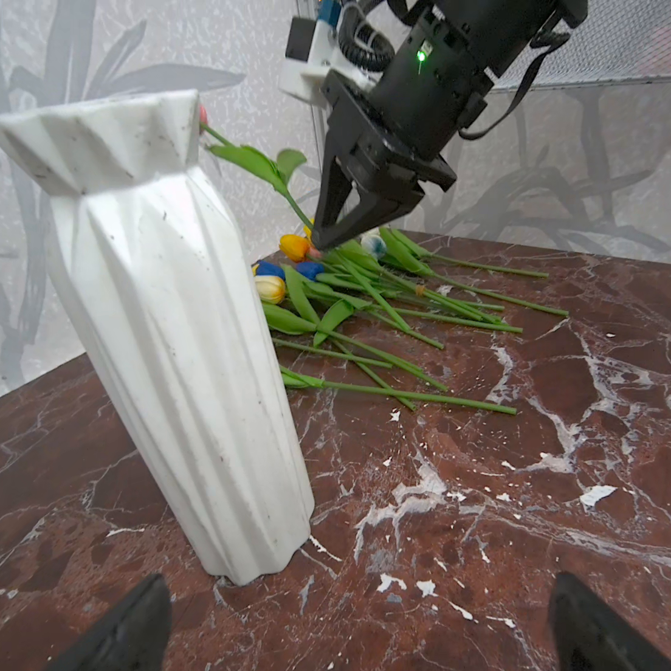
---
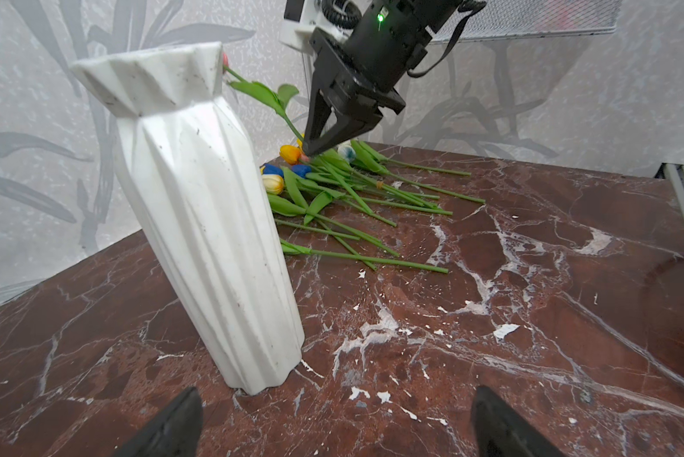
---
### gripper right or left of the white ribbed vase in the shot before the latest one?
right

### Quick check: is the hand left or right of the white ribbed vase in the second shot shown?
right

